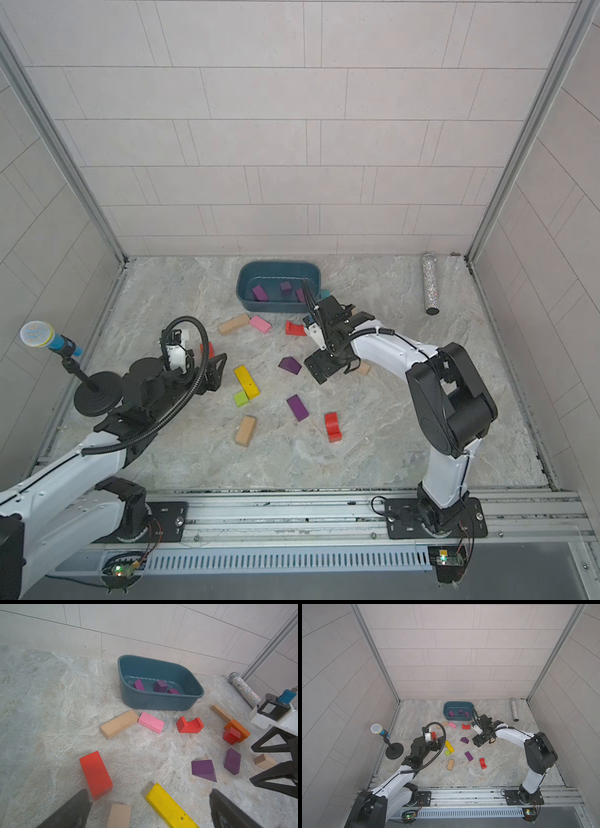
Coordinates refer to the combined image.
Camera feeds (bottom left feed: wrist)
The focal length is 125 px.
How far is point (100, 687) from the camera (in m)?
0.350
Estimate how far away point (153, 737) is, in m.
0.299
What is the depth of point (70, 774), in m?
0.203
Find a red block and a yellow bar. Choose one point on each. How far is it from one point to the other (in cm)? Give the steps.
Red block: pixel (96, 775), depth ≈ 19.5 cm
Yellow bar: pixel (169, 807), depth ≈ 20.5 cm
Difference across the image ≈ 12.8 cm
Depth difference = 20.5 - 19.5 = 1.0 cm
Distance = √(difference across the image² + depth difference²) = √(12.8² + 1.0²) = 12.8 cm
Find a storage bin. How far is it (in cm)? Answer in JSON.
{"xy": [150, 700], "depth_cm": 32.2}
